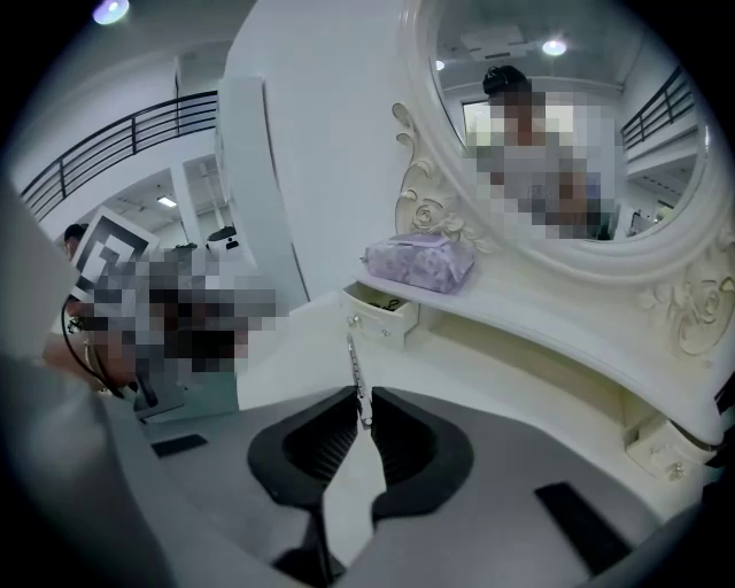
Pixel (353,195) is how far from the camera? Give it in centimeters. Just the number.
46.4

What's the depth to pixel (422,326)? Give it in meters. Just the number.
0.308

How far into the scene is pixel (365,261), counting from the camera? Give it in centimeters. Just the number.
31.4

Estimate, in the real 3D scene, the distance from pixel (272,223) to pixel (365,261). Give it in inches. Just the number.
33.8

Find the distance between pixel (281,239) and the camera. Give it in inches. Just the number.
36.9

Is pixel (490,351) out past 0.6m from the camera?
Nope

